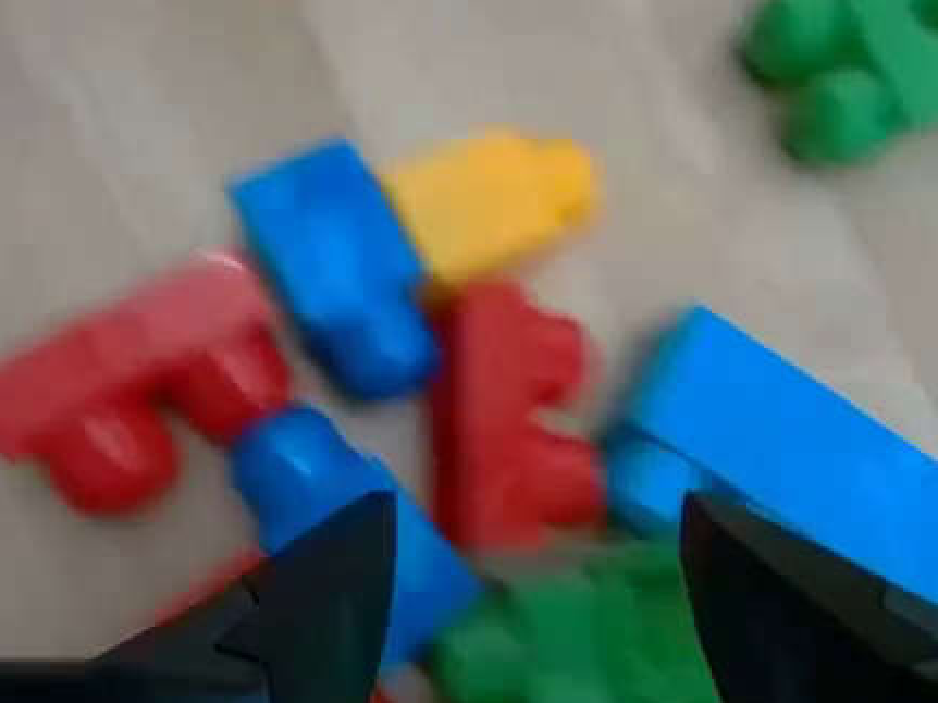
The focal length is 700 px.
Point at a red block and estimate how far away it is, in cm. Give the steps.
Location: (175, 347)
Edge pixels: (23, 458), (272, 324)
Size in pixels = √((272 − 23)² + (458 − 324)²) = 283 px
True size ≈ 5.8 cm
Distance from the camera = focal length × true size ÷ size in pixels = 700 × 5.8 ÷ 283 = 14.3 cm
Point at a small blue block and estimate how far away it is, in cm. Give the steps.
Location: (329, 242)
Edge pixels: (286, 160), (410, 390)
Size in pixels = √((410 − 286)² + (390 − 160)²) = 261 px
True size ≈ 6.1 cm
Distance from the camera = focal length × true size ÷ size in pixels = 700 × 6.1 ÷ 261 = 16.4 cm
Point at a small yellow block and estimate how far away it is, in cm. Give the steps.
Location: (490, 196)
Edge pixels: (472, 138), (522, 254)
Size in pixels = √((522 − 472)² + (254 − 138)²) = 126 px
True size ≈ 3.2 cm
Distance from the camera = focal length × true size ÷ size in pixels = 700 × 3.2 ÷ 126 = 17.8 cm
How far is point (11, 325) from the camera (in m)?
0.173
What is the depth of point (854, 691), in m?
0.065
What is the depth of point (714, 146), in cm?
23.2
